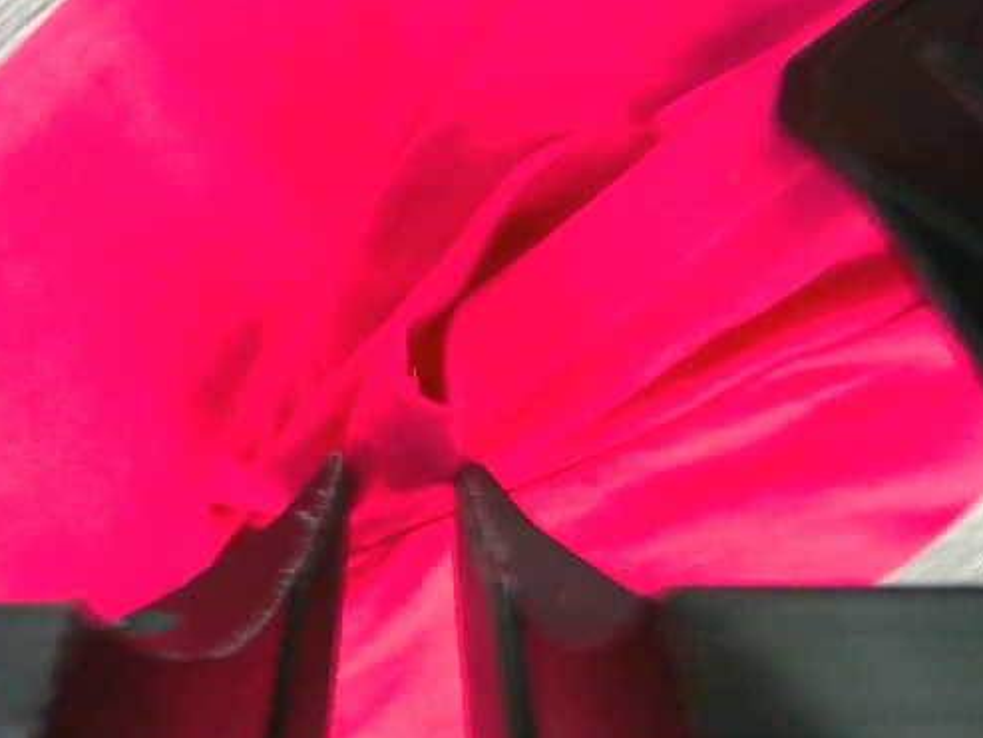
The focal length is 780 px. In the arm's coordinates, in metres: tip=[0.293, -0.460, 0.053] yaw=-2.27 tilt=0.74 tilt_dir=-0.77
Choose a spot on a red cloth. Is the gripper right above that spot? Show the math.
Red cloth: pixel (418, 185)
Going straight down, the gripper lands at: (402, 461)
Error right in the image ≈ 0.003 m
Error up in the image ≈ 0.056 m
Image right, in the arm's axes = (cos(yaw), sin(yaw)) = (cos(-2.27), sin(-2.27)) = (-0.644, -0.765)
Image up, in the arm's axes = (-sin(yaw), cos(yaw)) = (0.765, -0.644)
Move = error right * image right + error up * image up = 0.003 * (-0.644, -0.765) + 0.056 * (0.765, -0.644) = (0.041, -0.038) m
New position = tip + move = (0.293, -0.460) + (0.041, -0.038) = (0.334, -0.498) m
Distance to move = sqrt(0.041^2 + (-0.038)^2) = 0.056 m
Lined up (within 0.02 m)? 0.056 >= 0.02, so no
